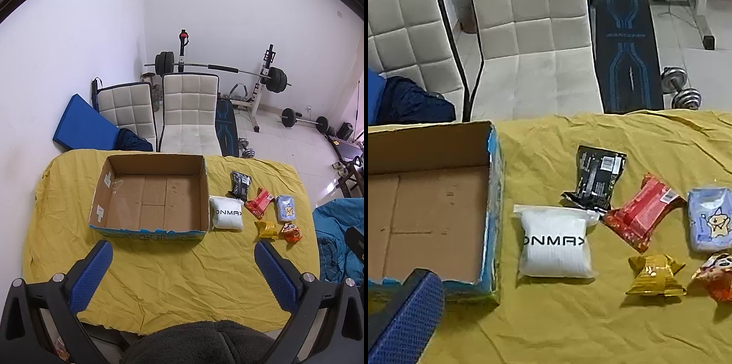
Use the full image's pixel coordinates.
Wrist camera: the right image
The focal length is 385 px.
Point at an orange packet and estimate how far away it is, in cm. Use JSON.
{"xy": [728, 278], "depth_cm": 49.1}
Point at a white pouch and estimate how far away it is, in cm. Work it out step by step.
Location: (555, 243)
Edges: (553, 278), (556, 207)
Apparent size = √((556 − 553)² + (278 − 207)²) = 71 px
Real size ≈ 10.5 cm
Distance = focal length × real size / apparent size = 385 × 10.5 / 71 = 56.9 cm
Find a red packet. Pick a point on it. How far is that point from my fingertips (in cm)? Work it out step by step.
Where the fingertips would meet: at (605, 268), depth ≈ 12.9 cm
Red packet: at (644, 215), depth ≈ 57.4 cm
Ahead = object depth − fingertip depth = 57.4 − 12.9 = 44.5 cm
Right of the fingertips ≈ 6.3 cm
Down from the fingertips ≈ 4.4 cm
Distance = √(ahead² + right² + down²) = √(44.5² + 6.3² + 4.4²) = 45.2 cm
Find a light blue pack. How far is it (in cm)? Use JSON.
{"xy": [713, 220], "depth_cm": 56.0}
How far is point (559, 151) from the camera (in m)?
0.67
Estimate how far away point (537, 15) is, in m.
1.24
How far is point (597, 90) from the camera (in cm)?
120.7
